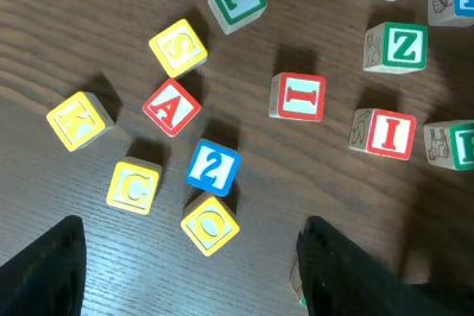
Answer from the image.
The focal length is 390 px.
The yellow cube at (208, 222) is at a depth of 25.4 centimetres.
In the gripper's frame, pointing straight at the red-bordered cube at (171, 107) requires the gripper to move down.
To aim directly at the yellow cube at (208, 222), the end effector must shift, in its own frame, down.
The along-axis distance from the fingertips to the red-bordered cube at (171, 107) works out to 15.8 centimetres.
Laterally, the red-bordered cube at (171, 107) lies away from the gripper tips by 1.1 centimetres left.
